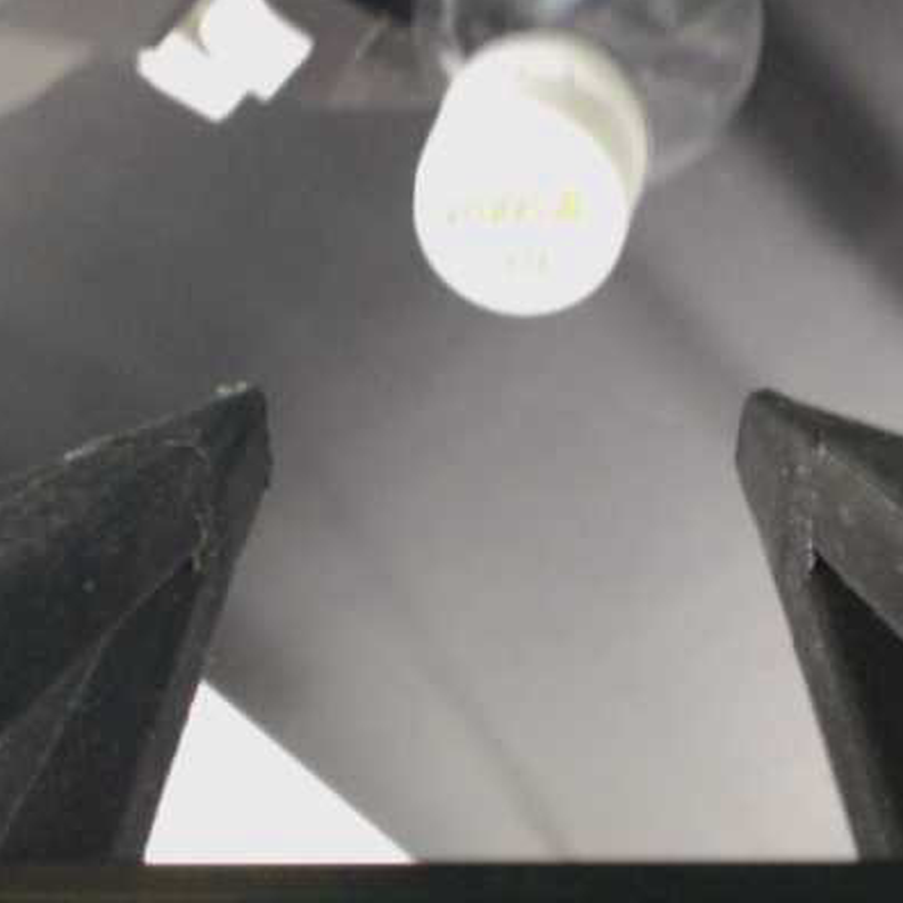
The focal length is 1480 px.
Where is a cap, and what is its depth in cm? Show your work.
Location: (534, 160)
Opposite edges: (487, 309), (578, 36)
Size in pixels = sqrt((578 - 487)^2 + (309 - 36)^2) = 288 px
Physical size: about 4.1 cm
Depth = focal length * physical size / size in pixels = 1480 * 4.1 / 288 = 21.1 cm
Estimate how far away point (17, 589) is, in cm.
10.0
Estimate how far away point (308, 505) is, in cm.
47.8
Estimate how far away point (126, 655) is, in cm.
12.8
